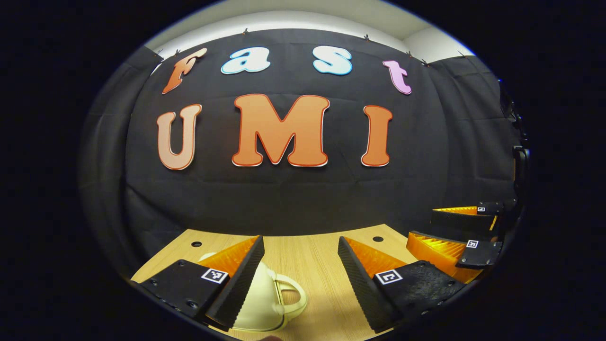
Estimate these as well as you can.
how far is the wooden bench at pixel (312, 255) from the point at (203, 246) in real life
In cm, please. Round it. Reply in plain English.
Straight-line distance, the point at (203, 246) to the wooden bench at pixel (312, 255): 58 cm.

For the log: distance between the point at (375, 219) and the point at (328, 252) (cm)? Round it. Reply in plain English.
The distance of the point at (375, 219) from the point at (328, 252) is about 33 cm.

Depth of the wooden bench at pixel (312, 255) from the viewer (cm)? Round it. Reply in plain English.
Relative to the camera, the wooden bench at pixel (312, 255) sits at a depth of 63 cm.

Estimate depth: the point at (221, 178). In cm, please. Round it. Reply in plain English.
The distance from the camera to the point at (221, 178) is 60 cm.

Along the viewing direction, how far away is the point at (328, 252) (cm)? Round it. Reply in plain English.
The estimated depth of the point at (328, 252) from the camera is 65 cm.

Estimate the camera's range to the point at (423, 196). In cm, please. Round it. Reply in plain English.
From the lens, the point at (423, 196) is about 76 cm away.

